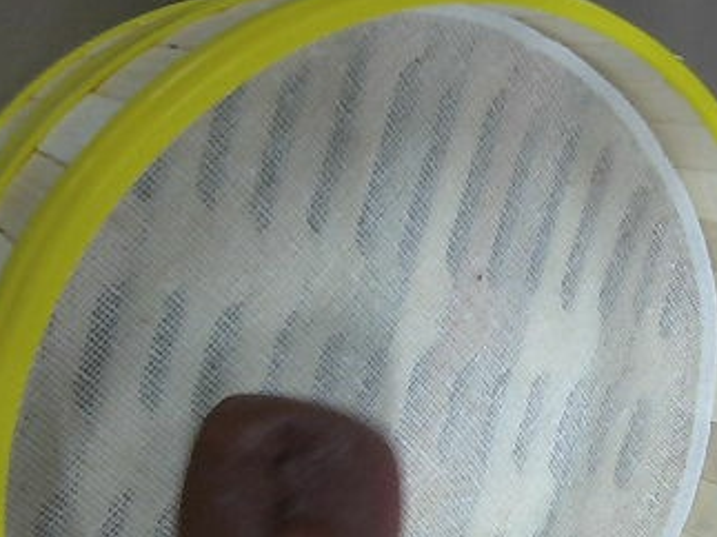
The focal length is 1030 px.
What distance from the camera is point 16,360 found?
0.631ft

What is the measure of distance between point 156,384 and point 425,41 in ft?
0.337

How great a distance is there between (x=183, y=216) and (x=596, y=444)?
14.7 cm

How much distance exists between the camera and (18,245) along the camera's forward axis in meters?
0.197

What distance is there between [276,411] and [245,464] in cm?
1.5

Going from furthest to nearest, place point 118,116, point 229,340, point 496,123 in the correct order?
point 496,123 → point 229,340 → point 118,116

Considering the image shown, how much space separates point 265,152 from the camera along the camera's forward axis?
241 millimetres

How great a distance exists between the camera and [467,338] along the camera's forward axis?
0.281 metres

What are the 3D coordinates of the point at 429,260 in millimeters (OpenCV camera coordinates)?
(19, -2, 271)

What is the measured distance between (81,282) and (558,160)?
13.1 centimetres

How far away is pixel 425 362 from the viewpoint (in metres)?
0.276

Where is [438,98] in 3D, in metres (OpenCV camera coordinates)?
(0.020, -0.043, 0.261)

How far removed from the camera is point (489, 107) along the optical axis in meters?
0.269

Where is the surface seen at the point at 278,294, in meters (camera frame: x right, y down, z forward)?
(-0.019, 0.006, 0.254)

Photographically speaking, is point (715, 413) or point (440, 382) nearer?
point (440, 382)

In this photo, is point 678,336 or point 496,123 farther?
point 678,336

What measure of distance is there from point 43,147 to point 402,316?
0.316 feet

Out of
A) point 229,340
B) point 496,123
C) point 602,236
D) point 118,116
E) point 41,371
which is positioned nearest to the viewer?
point 118,116

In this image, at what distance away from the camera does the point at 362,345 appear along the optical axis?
267mm

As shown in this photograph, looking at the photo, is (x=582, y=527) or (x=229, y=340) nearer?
(x=229, y=340)

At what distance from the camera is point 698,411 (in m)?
0.309

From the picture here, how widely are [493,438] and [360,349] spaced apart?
53 millimetres

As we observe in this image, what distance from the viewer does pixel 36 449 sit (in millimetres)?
230
